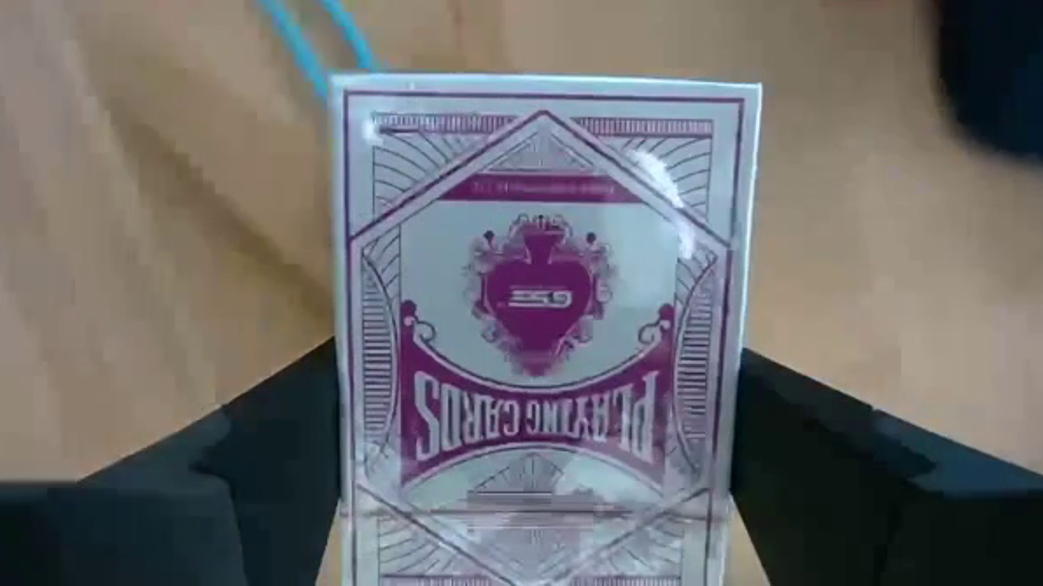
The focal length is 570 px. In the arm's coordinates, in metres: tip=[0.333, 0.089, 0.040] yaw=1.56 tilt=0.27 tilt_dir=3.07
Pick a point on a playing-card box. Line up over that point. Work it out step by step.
Playing-card box: pixel (546, 289)
Going straight down, the gripper lands at: (550, 369)
Gap right in the image ≈ -0.003 m
Gap up in the image ≈ 0.018 m
Image right, in the arm's axes = (cos(yaw), sin(yaw)) = (cos(1.56), sin(1.56)) = (0.011, 1.000)
Image up, in the arm's axes = (-sin(yaw), cos(yaw)) = (-1.000, 0.011)
Move = gap right × image right + gap up × image up = -0.003 × (0.011, 1.000) + 0.018 × (-1.000, 0.011) = (-0.018, -0.003) m
Target = tip + move = (0.333, 0.089) + (-0.018, -0.003) = (0.315, 0.086) m
Distance to move = √((-0.018)² + (-0.003)²) = 0.018 m
Lined up already (within 0.02 m)? 0.018 < 0.02, so yes
